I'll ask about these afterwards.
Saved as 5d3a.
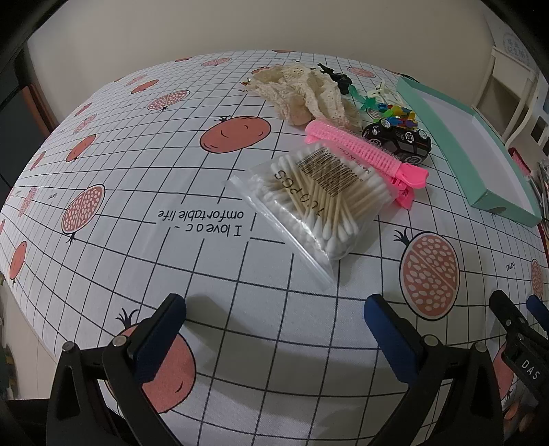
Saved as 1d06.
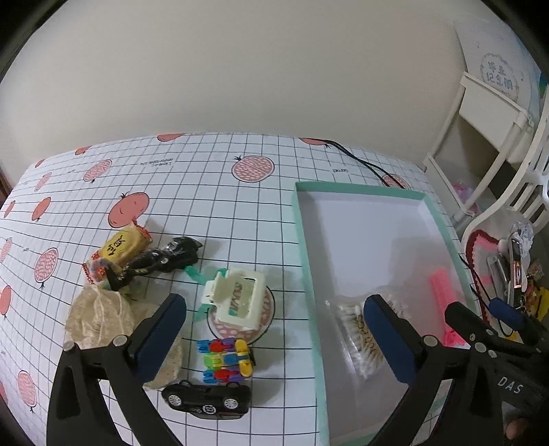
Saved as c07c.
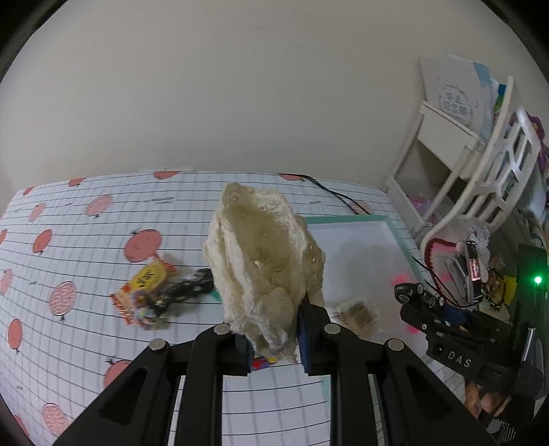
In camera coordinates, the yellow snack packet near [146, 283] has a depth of 231 millimetres.
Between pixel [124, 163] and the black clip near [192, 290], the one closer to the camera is the black clip near [192, 290].
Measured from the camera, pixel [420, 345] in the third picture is 246 millimetres away.
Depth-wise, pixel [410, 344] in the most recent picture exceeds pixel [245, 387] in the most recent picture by 51 millimetres.
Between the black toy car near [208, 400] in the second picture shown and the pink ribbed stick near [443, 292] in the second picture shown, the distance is 275 millimetres.
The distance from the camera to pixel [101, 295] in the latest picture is 224 millimetres.
